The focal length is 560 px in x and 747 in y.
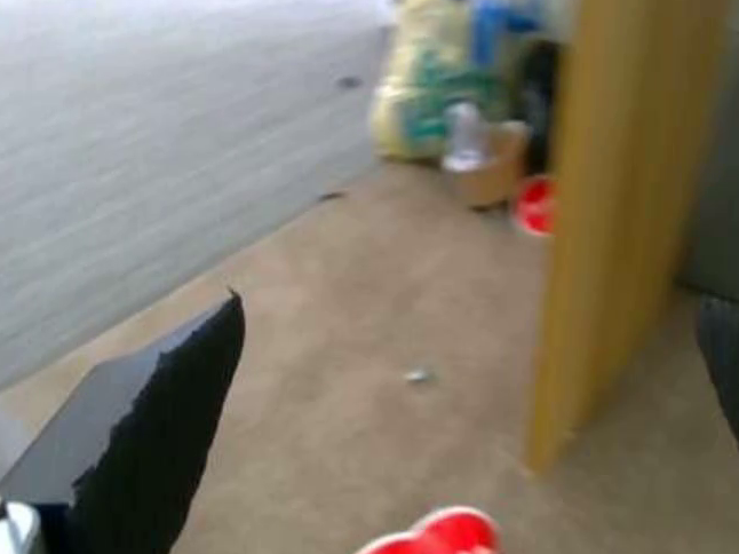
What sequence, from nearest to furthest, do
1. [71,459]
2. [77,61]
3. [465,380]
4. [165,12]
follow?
[71,459] < [465,380] < [77,61] < [165,12]

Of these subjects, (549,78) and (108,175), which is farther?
(108,175)

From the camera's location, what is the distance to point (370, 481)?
0.598 meters

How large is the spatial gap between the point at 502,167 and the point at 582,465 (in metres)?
0.472

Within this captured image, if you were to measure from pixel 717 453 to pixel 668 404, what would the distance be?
72mm

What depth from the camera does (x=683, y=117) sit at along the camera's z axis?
2.040 ft

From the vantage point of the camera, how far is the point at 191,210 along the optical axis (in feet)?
3.486

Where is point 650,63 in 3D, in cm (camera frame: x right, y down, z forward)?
(25.9, -14.8, 49.2)

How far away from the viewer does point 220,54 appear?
173.2cm

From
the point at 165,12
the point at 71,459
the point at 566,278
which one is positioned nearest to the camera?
the point at 71,459

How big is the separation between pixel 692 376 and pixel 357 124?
0.862 m

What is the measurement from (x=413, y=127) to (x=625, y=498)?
2.281 ft

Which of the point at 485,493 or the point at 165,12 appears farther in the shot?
the point at 165,12

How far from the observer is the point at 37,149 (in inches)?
50.42

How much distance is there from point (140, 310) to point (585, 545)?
662 millimetres

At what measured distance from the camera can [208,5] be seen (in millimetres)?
2167

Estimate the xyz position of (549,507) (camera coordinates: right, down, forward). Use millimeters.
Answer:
(189, 182, 554)

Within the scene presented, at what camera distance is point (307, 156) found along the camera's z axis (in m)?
1.203

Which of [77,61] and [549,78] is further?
[77,61]

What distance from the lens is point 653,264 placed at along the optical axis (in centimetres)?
69.1

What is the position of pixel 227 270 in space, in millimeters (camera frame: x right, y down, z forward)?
(-223, -6, 905)

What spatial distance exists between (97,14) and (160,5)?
212 mm

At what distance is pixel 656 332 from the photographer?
2.411ft
